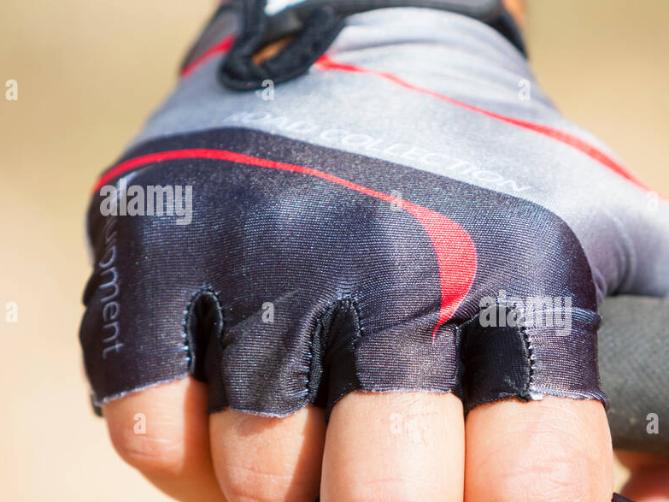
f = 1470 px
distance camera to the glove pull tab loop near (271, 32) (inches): 9.2
